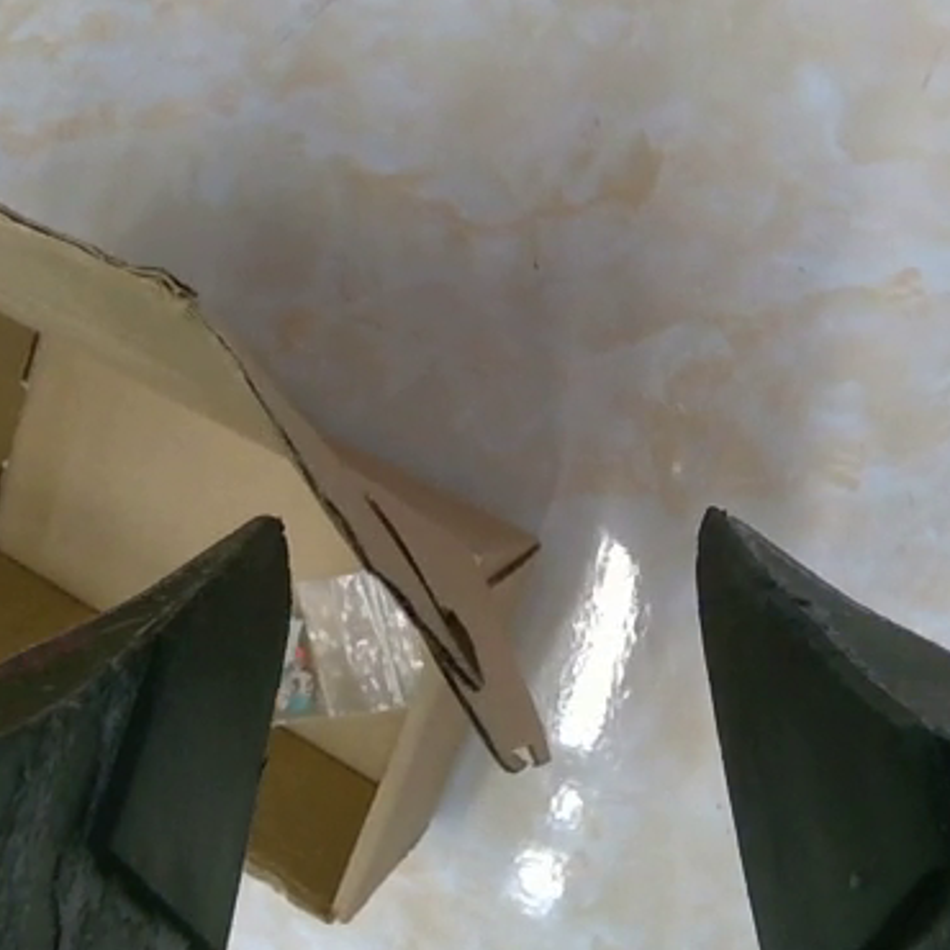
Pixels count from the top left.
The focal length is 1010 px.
Tell me whether the jaws would still fall short of the box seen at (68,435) once pushed 6 centimetres along their axis. (Y/N)
Answer:
Y
Before grasping the box, does the gripper need to go left? (Y/N)
Answer:
Y
